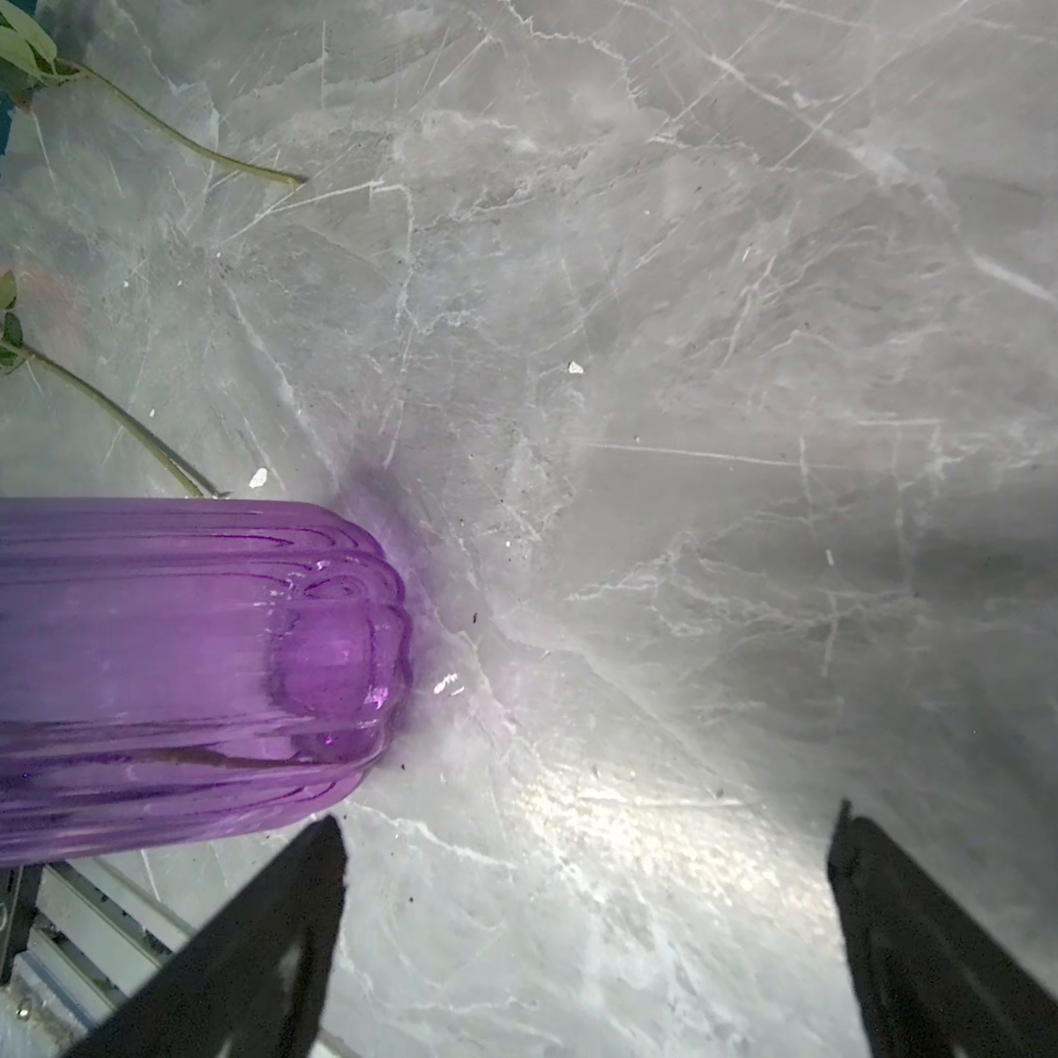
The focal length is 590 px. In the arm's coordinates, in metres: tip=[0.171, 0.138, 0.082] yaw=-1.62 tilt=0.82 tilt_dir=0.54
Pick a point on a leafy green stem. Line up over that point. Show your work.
Leafy green stem: pixel (266, 174)
Where the gripper would land: (720, 767)
Offset right in the image ≈ -0.231 m
Offset up in the image ≈ 0.256 m
Image right, in the arm's axes = (cos(yaw), sin(yaw)) = (cos(-1.62), sin(-1.62)) = (-0.049, -0.999)
Image up, in the arm's axes = (-sin(yaw), cos(yaw)) = (0.999, -0.049)
Move = offset right × image right + offset up × image up = -0.231 × (-0.049, -0.999) + 0.256 × (0.999, -0.049) = (0.267, 0.218) m
Goal = tip + move = (0.171, 0.138) + (0.267, 0.218) = (0.438, 0.356) m
Distance to move = √(0.267² + 0.218²) = 0.345 m
Already lined up (within 0.02 m)? 0.345 ≥ 0.02, so no
